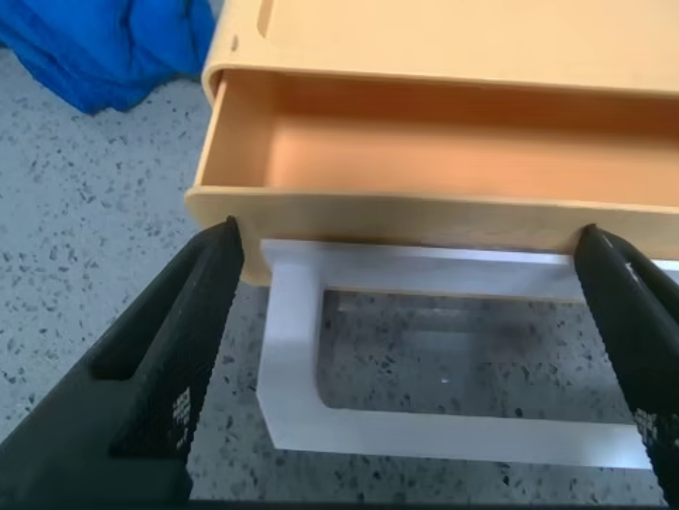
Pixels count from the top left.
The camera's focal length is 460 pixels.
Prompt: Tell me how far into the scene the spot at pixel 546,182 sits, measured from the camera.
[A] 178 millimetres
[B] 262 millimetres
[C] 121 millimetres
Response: [A] 178 millimetres

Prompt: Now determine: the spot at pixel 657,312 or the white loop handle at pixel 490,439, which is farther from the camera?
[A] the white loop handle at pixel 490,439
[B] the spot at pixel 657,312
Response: [A] the white loop handle at pixel 490,439

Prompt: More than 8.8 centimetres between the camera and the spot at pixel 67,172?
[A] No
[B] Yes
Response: [B] Yes

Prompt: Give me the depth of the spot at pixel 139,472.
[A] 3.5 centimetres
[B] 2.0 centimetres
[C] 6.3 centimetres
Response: [C] 6.3 centimetres

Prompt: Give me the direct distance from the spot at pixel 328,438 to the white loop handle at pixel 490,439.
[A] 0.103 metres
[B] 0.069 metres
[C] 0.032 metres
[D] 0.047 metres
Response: [D] 0.047 metres

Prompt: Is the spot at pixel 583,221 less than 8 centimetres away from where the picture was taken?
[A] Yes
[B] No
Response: [B] No

